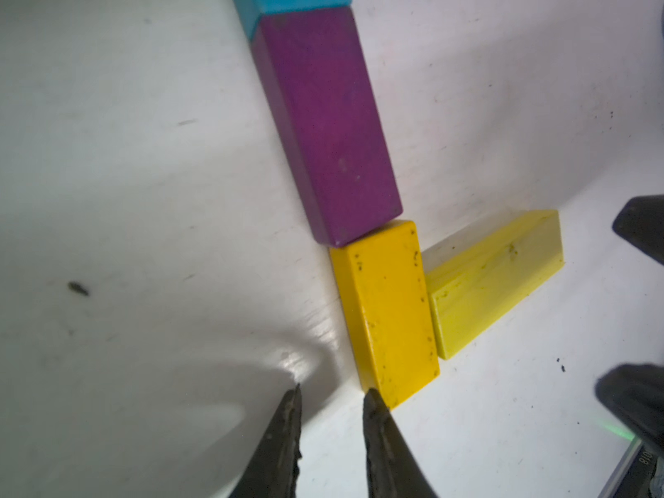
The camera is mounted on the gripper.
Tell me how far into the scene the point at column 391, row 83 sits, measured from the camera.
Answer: 9.6 cm
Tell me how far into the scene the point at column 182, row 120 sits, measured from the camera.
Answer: 7.2 cm
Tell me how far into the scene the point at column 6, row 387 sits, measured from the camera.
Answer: 6.4 cm
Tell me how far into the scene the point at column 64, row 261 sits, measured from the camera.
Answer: 6.5 cm
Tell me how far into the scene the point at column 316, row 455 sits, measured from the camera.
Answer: 10.4 cm
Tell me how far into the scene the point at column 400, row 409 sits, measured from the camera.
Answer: 12.0 cm
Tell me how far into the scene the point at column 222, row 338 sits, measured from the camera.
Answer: 8.4 cm
